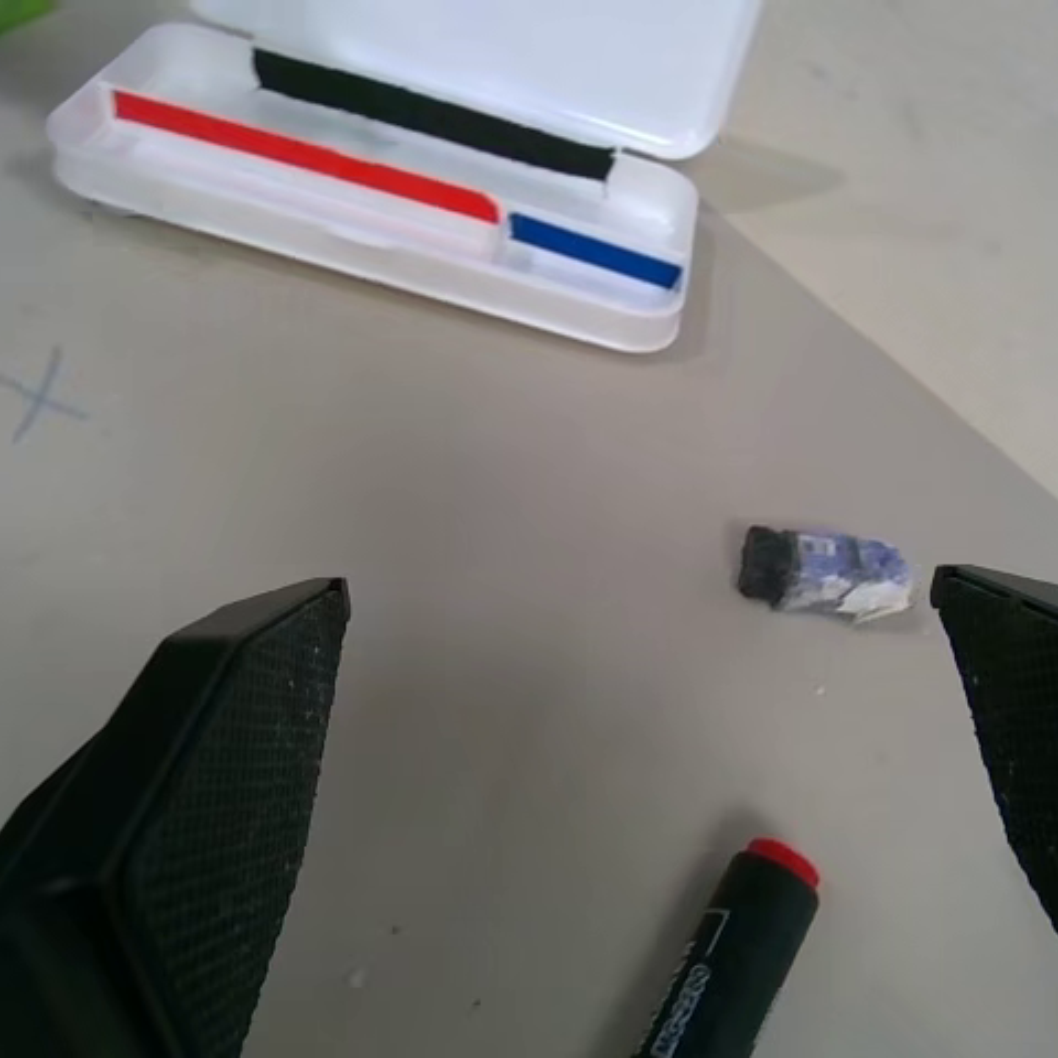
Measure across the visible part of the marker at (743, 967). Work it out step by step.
Actual size ≈ 1.9 cm
Edges: (691, 941), (782, 987)
Apparent size = √((782 - 691)² + (987 - 941)²) = 102 px
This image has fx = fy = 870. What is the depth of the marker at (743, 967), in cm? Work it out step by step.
Distance from the camera = focal length × actual size / apparent size = 870 × 1.9 / 102 = 16.2 cm
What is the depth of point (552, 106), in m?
0.290
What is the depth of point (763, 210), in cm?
33.1
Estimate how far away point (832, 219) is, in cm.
34.0
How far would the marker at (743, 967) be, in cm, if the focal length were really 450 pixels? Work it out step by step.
Distance from the camera = focal length × actual size / apparent size = 450 × 1.9 / 102 = 8.4 cm
